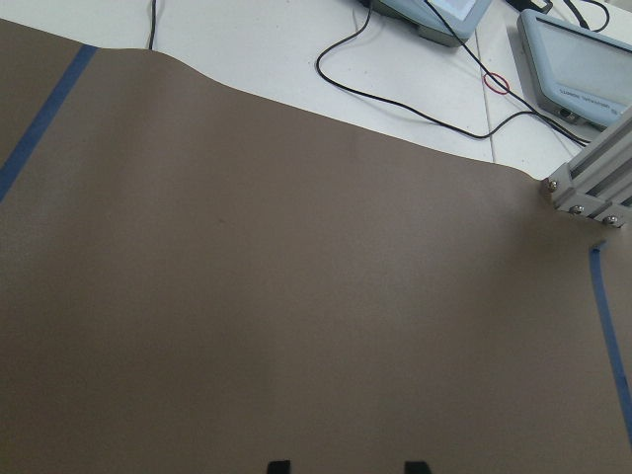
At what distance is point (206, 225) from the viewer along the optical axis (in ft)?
0.91

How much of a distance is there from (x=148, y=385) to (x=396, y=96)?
0.46m

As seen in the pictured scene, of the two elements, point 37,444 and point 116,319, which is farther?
point 116,319

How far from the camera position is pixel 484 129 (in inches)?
23.08

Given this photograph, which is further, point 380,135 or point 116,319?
point 380,135

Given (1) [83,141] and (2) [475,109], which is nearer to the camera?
(1) [83,141]

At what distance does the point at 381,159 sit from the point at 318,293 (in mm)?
129

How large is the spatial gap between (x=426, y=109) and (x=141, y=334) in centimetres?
45.9

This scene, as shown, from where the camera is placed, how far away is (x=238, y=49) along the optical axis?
0.53m

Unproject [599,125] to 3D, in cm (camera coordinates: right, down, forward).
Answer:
(40.1, -16.1, 64.8)

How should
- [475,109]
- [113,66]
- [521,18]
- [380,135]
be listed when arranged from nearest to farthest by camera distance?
[113,66]
[380,135]
[475,109]
[521,18]

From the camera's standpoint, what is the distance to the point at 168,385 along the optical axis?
8.87 inches

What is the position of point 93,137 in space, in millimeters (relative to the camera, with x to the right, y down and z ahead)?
(-139, -64, 287)

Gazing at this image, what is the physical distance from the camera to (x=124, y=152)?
287 millimetres

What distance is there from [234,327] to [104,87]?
19.0 centimetres

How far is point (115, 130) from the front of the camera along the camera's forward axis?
11.59 inches

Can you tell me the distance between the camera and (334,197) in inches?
12.49

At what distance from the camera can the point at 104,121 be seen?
0.29m

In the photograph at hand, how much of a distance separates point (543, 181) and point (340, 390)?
10.22 inches

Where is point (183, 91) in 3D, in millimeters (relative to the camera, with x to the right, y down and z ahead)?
(-95, -106, 329)

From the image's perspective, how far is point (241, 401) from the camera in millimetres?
231

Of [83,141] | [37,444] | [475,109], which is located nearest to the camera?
[37,444]

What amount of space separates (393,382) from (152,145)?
0.21 meters
